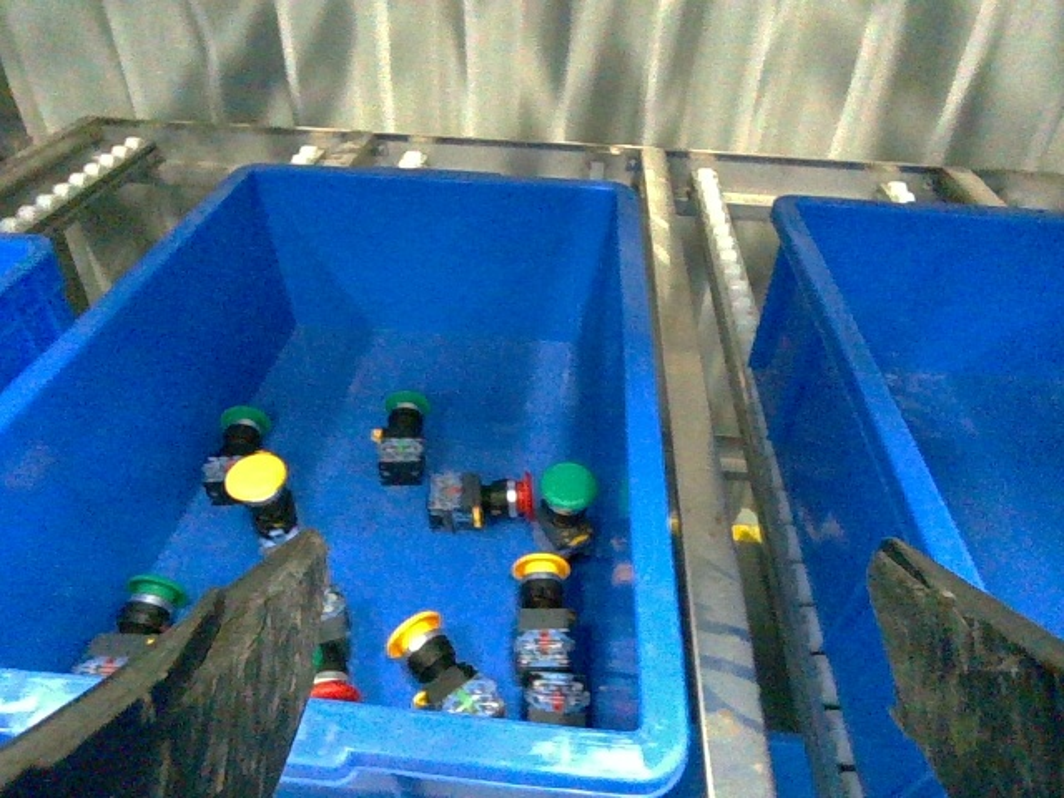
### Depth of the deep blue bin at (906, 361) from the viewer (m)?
around 0.669 m

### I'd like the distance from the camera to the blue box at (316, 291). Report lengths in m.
around 0.677 m

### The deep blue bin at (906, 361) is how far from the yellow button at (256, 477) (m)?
around 0.616 m

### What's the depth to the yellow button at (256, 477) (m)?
around 0.439 m

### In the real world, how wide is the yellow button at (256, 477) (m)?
around 0.040 m

